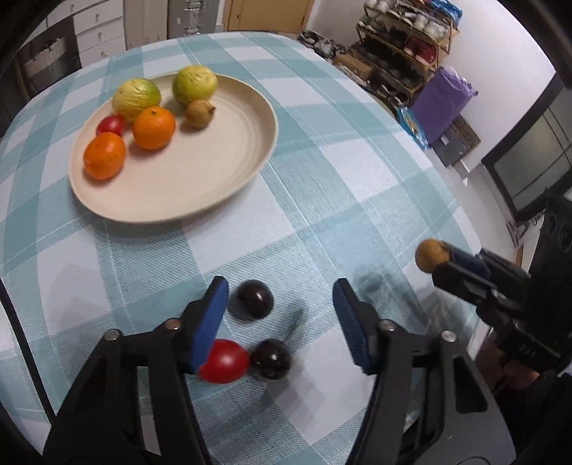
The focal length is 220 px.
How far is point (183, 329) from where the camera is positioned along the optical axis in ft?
0.241

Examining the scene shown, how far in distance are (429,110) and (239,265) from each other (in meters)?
1.818

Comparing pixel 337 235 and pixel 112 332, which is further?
pixel 337 235

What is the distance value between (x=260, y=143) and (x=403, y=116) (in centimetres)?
100.3

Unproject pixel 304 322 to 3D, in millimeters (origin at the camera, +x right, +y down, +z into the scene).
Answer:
(19, 80, 165)

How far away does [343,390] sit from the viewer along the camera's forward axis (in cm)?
14.4

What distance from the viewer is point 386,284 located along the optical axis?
0.199 metres

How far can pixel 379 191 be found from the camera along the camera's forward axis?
254mm

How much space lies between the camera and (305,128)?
270 millimetres

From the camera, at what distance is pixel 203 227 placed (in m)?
0.180

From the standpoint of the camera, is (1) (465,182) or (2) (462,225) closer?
(2) (462,225)

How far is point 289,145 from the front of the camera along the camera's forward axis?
0.247 metres

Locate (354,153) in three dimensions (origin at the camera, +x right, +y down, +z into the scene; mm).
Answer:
(99, -95, 273)

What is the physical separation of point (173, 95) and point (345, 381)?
353 millimetres

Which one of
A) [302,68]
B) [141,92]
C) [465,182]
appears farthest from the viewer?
[465,182]

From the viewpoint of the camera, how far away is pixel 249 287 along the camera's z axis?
5.82 inches

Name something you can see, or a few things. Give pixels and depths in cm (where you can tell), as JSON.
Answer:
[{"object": "purple bag", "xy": [443, 100], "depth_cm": 108.1}, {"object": "beige plate", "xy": [228, 179], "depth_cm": 20.1}, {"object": "brown fruit", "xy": [430, 255]}, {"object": "dark plum", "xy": [255, 300], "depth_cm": 14.3}, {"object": "red tomato", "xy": [225, 361], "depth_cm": 11.3}, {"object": "shoe rack", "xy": [404, 46]}]

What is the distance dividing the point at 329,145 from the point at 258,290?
0.205 metres
